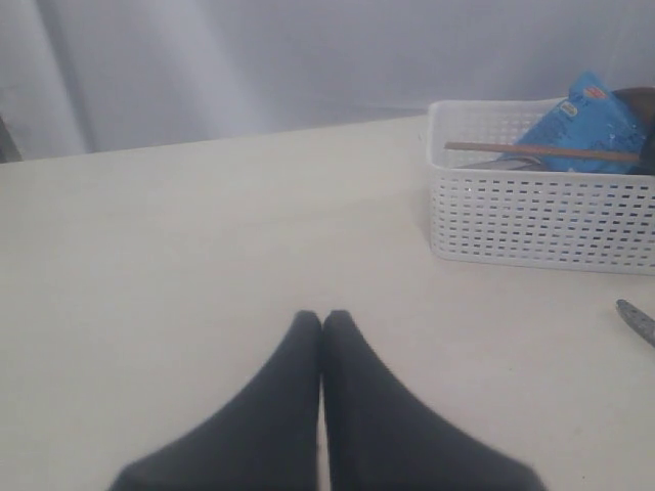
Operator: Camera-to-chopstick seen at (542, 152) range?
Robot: The distance from the camera to the chopstick seen at (542, 152) comes out to 42.2cm.
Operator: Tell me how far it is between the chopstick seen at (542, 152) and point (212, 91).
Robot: The chopstick seen at (542, 152) and point (212, 91) sit about 42.6cm from each other.
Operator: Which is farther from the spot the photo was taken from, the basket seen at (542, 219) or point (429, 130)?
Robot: As for the basket seen at (542, 219) and point (429, 130), the farther away is point (429, 130).
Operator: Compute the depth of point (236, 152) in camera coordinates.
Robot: The distance from the camera to point (236, 152) is 64.8cm.
